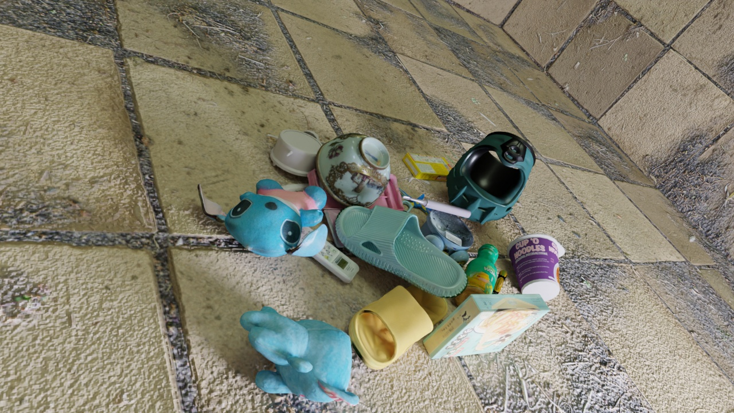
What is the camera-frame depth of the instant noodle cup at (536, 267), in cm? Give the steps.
Edge pixels: (545, 234), (545, 301)
Real size parallel to the image plane ≈ 15.4 cm
Size in pixels = 301 - 234 = 67 px
Focal length ≈ 530 px
Distance = focal length * real size / size in pixels = 530 * 15.4 / 67 = 121.8 cm
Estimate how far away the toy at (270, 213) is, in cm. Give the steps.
Edge pixels: (200, 201), (326, 201)
Real size parallel to the image plane ≈ 21.2 cm
Size in pixels = 326 - 200 = 126 px
Distance = focal length * real size / size in pixels = 530 * 21.2 / 126 = 89.2 cm
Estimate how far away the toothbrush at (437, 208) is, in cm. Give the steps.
Edge pixels: (403, 196), (471, 215)
Real size parallel to the image plane ≈ 15.5 cm
Size in pixels = sqrt((471 - 403)^2 + (215 - 196)^2) = 71 px
Distance = focal length * real size / size in pixels = 530 * 15.5 / 71 = 115.7 cm
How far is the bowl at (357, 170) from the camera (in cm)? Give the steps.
Edge pixels: (315, 170), (390, 170)
Real size parallel to the image plane ≈ 14.8 cm
Size in pixels = 390 - 315 = 75 px
Distance = focal length * real size / size in pixels = 530 * 14.8 / 75 = 104.6 cm
